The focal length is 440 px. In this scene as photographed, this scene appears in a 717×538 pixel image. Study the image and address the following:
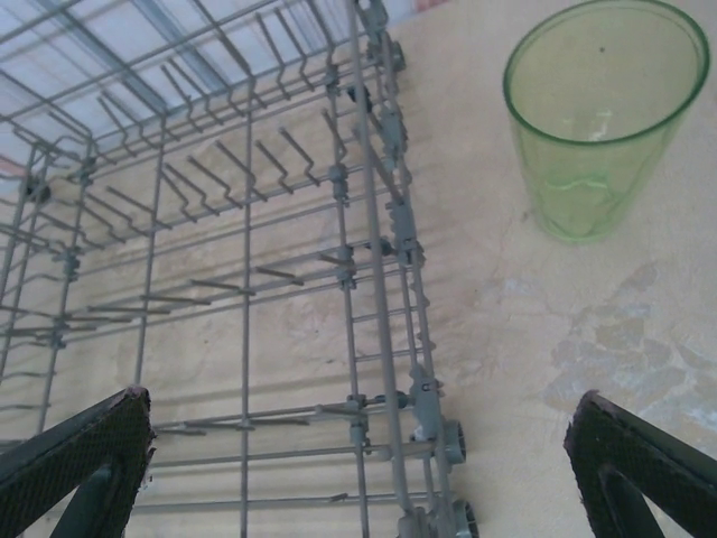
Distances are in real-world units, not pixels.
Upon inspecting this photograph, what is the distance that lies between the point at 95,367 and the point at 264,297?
0.661 feet

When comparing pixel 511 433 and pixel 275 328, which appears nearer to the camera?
pixel 511 433

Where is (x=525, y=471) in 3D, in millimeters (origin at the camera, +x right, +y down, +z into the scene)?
(108, 130, 277)

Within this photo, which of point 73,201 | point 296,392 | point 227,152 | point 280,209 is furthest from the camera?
point 73,201

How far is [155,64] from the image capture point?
1.635ft

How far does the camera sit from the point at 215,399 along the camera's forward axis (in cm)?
37.8

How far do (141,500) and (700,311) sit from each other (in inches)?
17.44

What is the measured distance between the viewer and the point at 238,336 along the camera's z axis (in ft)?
1.282

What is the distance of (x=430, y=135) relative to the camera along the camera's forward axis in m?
0.390

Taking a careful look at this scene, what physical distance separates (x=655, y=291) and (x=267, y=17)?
435 millimetres

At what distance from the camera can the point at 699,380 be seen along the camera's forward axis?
0.855ft

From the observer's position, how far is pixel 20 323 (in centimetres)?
50.9

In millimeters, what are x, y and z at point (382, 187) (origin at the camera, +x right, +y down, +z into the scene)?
(24, -69, 389)

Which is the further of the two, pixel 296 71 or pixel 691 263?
pixel 296 71

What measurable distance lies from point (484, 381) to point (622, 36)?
0.217 m

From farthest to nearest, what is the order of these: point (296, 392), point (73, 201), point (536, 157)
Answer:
1. point (73, 201)
2. point (296, 392)
3. point (536, 157)

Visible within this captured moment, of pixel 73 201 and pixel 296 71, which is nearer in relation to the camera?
pixel 296 71

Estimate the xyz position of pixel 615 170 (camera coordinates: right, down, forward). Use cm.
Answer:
(12.5, -4.6, 21.0)

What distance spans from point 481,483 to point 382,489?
67 millimetres

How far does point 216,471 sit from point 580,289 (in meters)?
0.311

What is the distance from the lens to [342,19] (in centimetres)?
45.8

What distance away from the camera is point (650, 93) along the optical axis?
232mm

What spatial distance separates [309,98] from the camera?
1.483 ft
